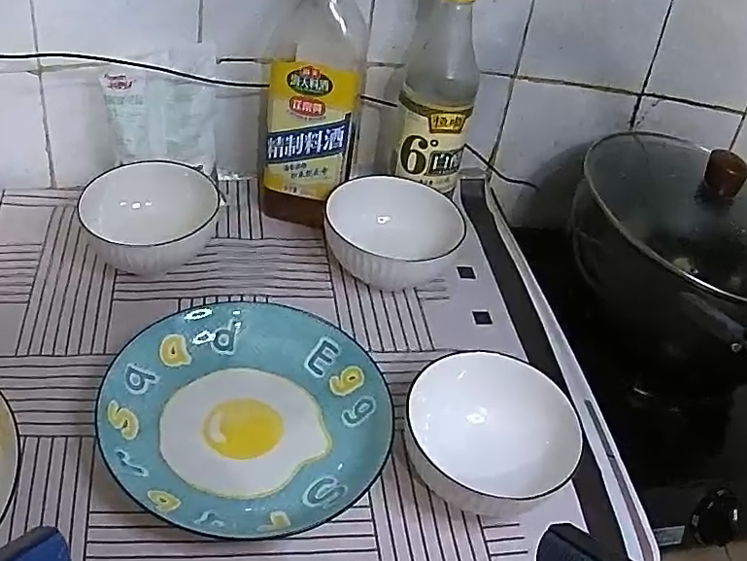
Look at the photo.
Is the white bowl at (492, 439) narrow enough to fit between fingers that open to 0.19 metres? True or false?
True.
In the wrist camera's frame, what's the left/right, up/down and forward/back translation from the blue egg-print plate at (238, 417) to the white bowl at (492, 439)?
Right by 0.176 metres; down by 0.016 metres; back by 0.011 metres.
